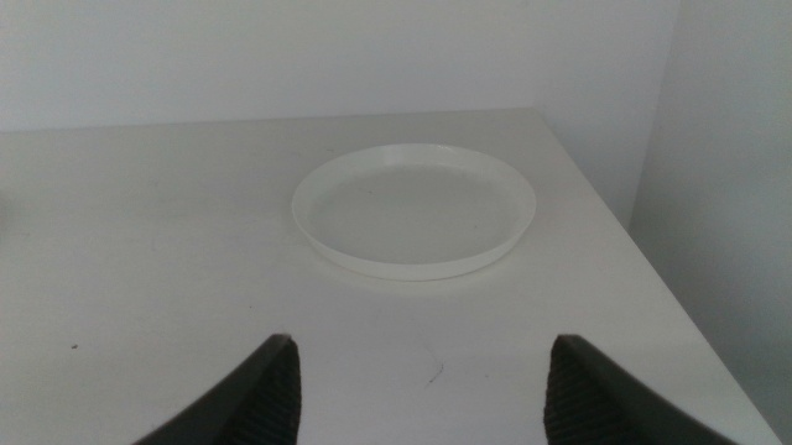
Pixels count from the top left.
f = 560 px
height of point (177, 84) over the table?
1.8 inches
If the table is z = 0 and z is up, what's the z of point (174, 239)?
0.0 inches
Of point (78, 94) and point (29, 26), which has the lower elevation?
Point (78, 94)
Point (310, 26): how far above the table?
3.9 inches
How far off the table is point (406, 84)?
1.3 inches
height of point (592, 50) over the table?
2.3 inches
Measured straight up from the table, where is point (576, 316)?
0.0 inches
